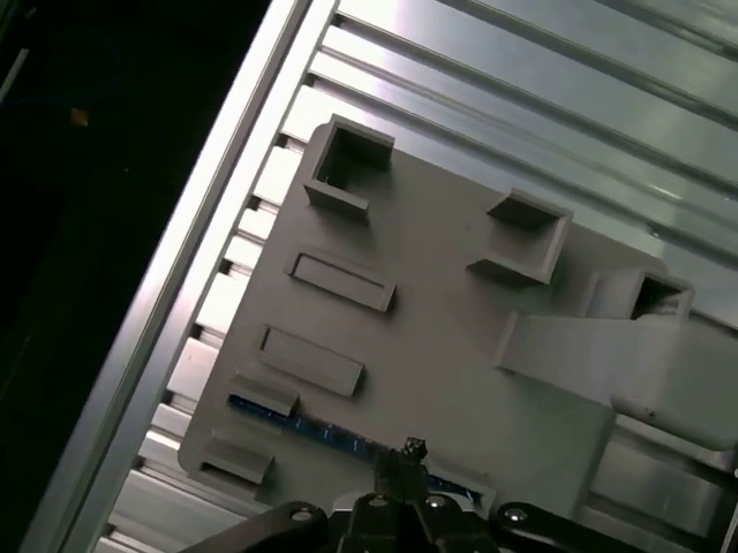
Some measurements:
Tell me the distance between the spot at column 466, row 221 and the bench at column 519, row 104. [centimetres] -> Estimated: 8 centimetres.
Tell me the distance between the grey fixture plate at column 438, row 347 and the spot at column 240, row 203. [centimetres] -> Estimated: 14 centimetres.
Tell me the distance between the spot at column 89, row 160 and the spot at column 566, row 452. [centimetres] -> Estimated: 116 centimetres.
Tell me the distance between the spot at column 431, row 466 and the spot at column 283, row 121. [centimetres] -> Estimated: 21 centimetres.
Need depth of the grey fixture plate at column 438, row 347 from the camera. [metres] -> Somewhere near 0.25 metres.
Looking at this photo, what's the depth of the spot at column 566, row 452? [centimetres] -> It's about 25 centimetres away.
